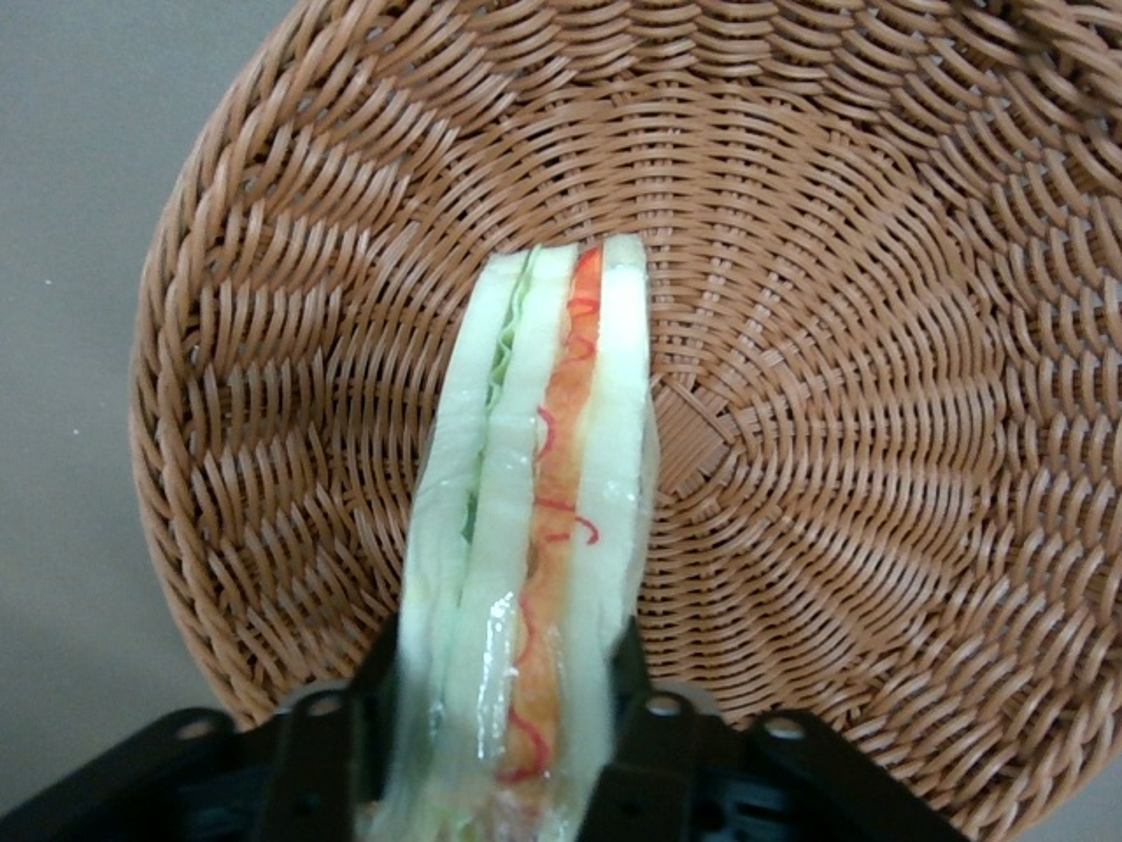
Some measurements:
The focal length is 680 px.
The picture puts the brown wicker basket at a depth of 20.6 cm.
